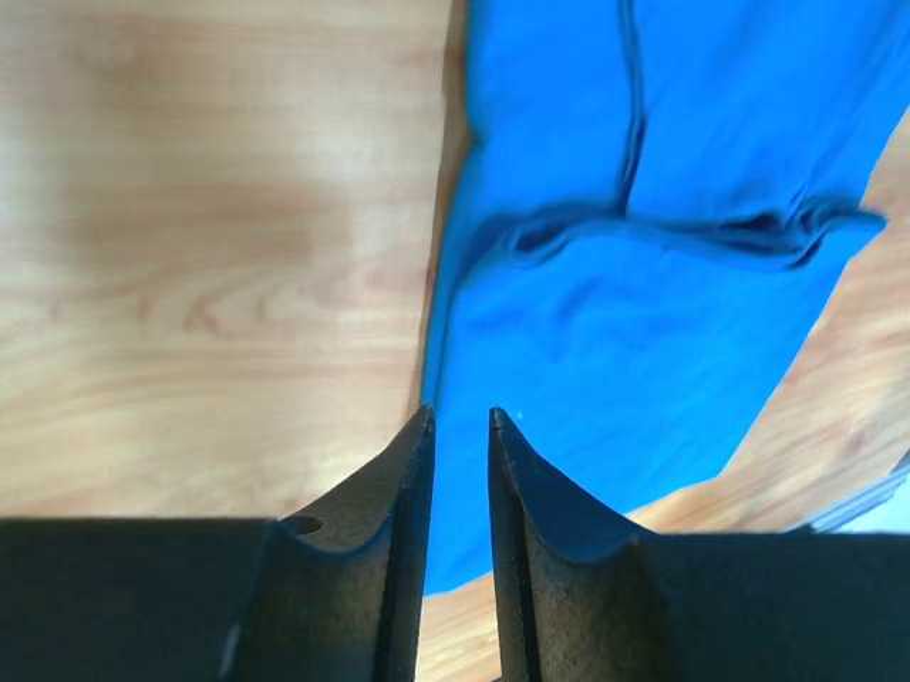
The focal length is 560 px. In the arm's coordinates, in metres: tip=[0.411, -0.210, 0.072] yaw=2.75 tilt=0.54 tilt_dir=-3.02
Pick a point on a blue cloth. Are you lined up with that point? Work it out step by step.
Blue cloth: pixel (659, 223)
Where the gripper would land: (382, 317)
Gap right in the picture ~ 0.107 m
Gap up in the picture ~ 0.021 m
Picture right, in the arm's axes = (cos(yaw), sin(yaw)) = (cos(2.75), sin(2.75)) = (-0.924, 0.382)
Picture up, in the arm's axes = (-sin(yaw), cos(yaw)) = (-0.382, -0.924)
Move = gap right * picture right + gap up * picture up = 0.107 * (-0.924, 0.382) + 0.021 * (-0.382, -0.924) = (-0.107, 0.021) m
Goal = tip + move = (0.411, -0.210) + (-0.107, 0.021) = (0.304, -0.189) m
Length of the move = sqrt((-0.107)**2 + 0.021**2) = 0.109 m
Lined up (within 0.02 m)? 0.109 >= 0.02, so no
